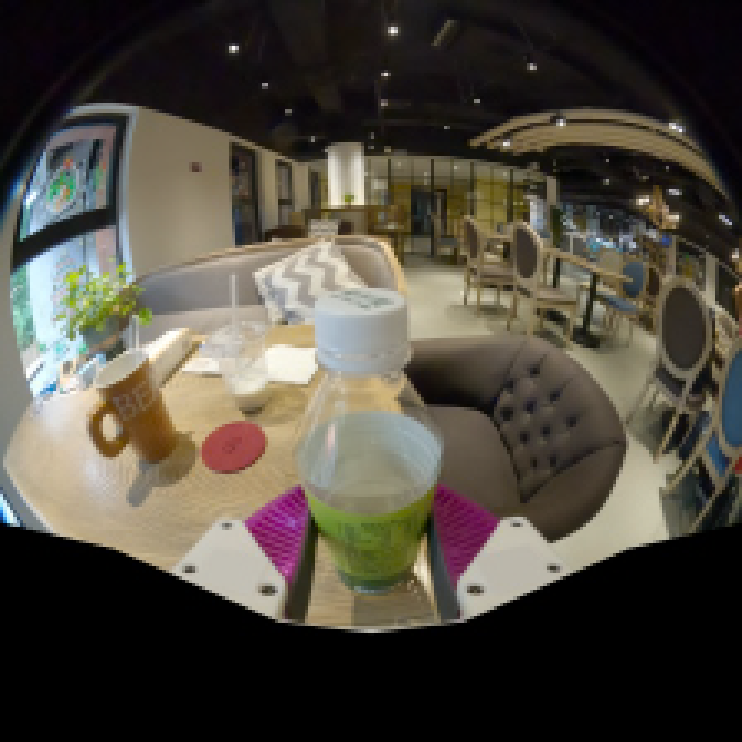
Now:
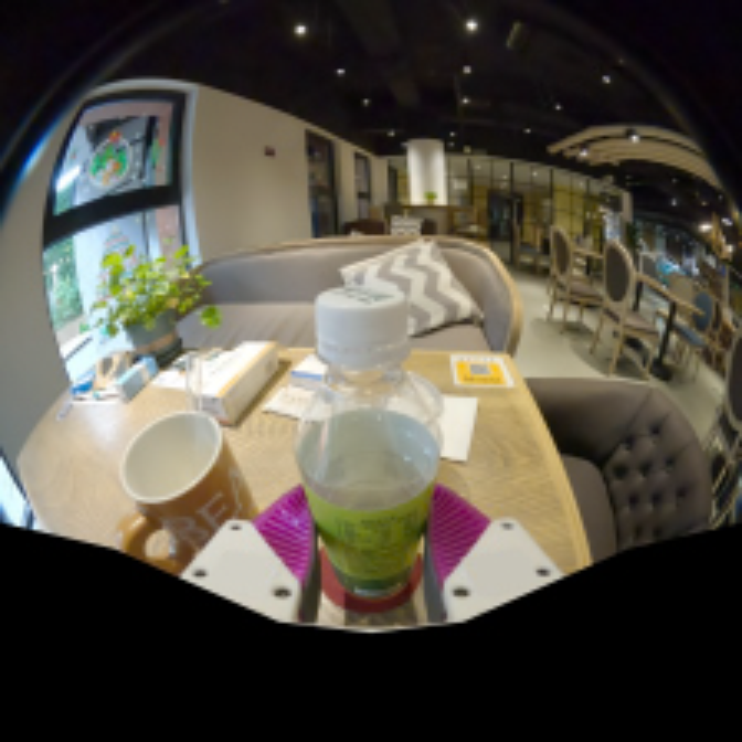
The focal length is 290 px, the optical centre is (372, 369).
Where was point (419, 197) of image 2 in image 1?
[338, 199]
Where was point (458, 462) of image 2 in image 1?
[304, 385]
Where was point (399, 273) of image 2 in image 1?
[301, 271]
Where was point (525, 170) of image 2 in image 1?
[445, 165]
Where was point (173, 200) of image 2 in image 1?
[111, 222]
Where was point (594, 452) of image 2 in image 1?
[478, 400]
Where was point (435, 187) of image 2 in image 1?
[354, 188]
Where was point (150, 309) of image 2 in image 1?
[100, 315]
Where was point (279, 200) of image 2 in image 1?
[204, 213]
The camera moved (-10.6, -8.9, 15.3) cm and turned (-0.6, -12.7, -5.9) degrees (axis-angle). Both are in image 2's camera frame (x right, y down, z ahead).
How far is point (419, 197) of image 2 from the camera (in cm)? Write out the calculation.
In image 1: (338, 199)
Lens distortion: too large to triangulate
Depth ≈ 424.1 cm
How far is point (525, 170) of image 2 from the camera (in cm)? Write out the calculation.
In image 1: (445, 165)
Lens distortion: too large to triangulate
Depth ≈ 426.7 cm
